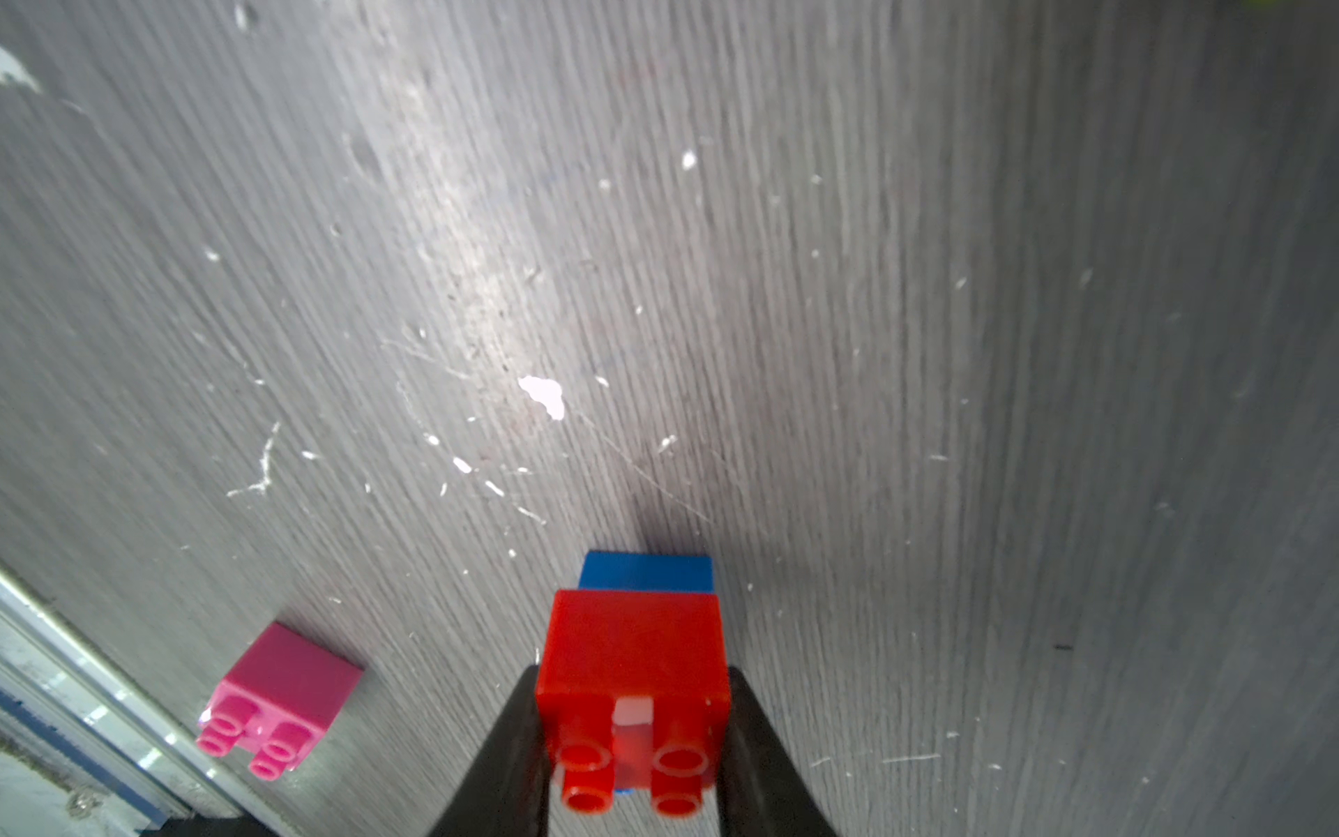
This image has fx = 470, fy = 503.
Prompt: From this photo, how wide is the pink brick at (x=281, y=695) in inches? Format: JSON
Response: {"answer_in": 1.2}

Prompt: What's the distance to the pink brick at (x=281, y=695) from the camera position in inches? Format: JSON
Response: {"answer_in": 5.4}

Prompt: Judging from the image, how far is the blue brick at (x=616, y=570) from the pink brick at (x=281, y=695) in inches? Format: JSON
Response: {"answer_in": 4.3}

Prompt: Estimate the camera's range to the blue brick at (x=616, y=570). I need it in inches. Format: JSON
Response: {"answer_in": 4.4}

